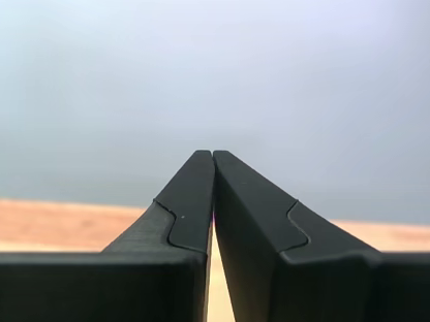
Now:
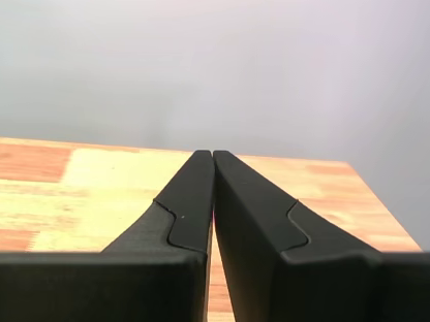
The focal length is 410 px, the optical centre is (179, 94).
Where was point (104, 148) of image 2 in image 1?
hidden
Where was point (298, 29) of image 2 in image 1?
[365, 77]
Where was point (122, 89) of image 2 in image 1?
[189, 144]
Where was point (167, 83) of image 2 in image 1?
[234, 136]
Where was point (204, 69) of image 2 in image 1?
[269, 121]
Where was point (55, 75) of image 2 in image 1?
[125, 133]
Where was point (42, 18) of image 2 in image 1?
[112, 79]
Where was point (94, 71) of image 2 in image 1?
[162, 128]
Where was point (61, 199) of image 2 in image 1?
hidden
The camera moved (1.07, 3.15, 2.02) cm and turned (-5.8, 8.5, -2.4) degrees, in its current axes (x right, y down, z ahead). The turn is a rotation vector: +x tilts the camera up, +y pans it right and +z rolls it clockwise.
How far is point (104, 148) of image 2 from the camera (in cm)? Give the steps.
In image 1: hidden, so can't triangulate
Depth by eye ≈ 51.7 cm
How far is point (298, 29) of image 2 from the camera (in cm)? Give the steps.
In image 1: (365, 77)
Lens distortion: small
With the camera's turn undone = (365, 77) rotated by (5.8, -8.5, 2.4) degrees = (298, 43)
Disparity in y = 43 - 29 = 14 px
Pixels from centre = 43 - 94 = -51 px
Depth = (focal length · move down - pixels from centre · move ahead) / disparity = (410 · 3.15 - (-51) · 2.02) / 14 = (1291.5 - (-103.02)) / 14 = 1394.52 / 14 = 99.6 cm
